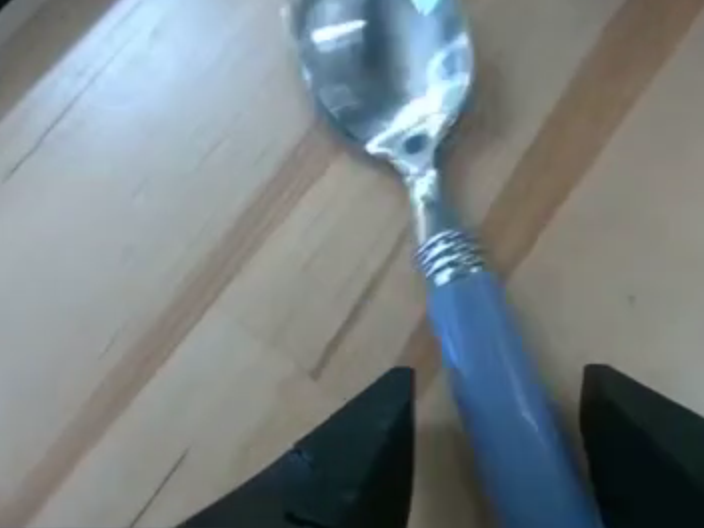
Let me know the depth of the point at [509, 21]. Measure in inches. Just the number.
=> 5.0
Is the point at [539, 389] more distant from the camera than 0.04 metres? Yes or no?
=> yes
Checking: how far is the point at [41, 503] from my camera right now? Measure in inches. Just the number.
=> 4.6
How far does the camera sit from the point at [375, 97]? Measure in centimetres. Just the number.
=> 11.5
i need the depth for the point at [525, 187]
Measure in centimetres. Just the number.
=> 11.4
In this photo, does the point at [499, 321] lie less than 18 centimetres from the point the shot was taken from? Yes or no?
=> yes
